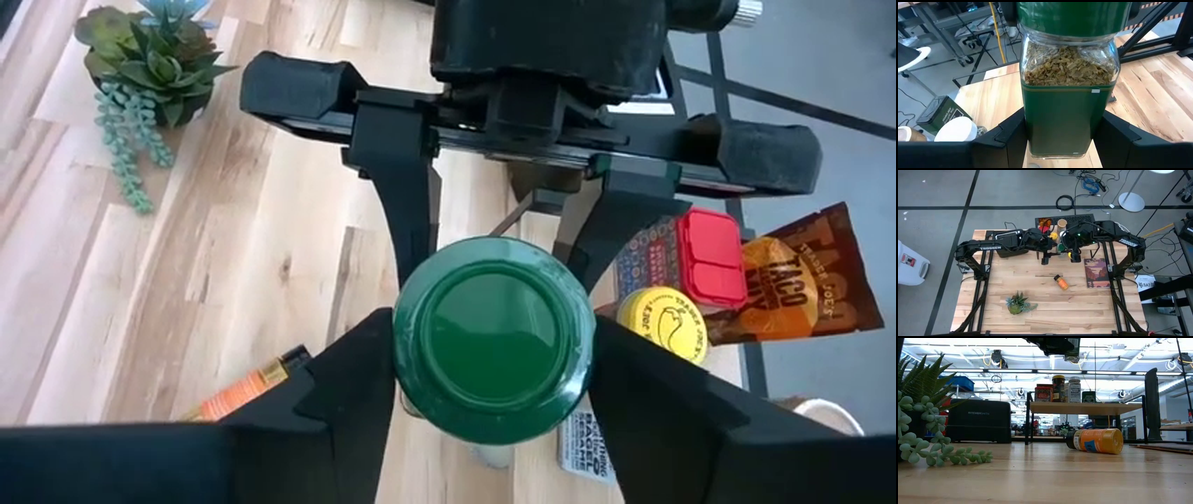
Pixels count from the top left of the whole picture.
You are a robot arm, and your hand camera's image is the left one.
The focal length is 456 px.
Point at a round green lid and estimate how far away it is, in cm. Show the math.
Position in the image: (493, 348)
Edge pixels: (495, 237), (495, 447)
Apparent size = 447 - 237 = 210 px
Physical size ≈ 4.3 cm
Distance = focal length · physical size / apparent size = 456 · 4.3 / 210 = 9.3 cm
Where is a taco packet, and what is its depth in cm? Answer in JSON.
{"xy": [789, 288], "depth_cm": 30.8}
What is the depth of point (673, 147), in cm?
15.3
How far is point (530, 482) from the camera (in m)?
0.303
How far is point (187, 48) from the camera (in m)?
0.390
